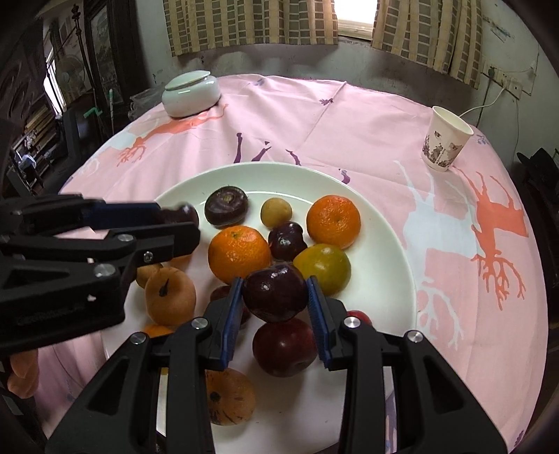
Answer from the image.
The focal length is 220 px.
point (399, 349) or point (430, 291) nearer camera = point (399, 349)
point (119, 103) or point (378, 202) nearer camera = point (378, 202)
point (226, 108) or point (336, 208) nearer camera = point (336, 208)
depth reading for point (351, 116) (cm) = 33.7
range point (399, 349) to point (226, 108) (cm) = 45.3
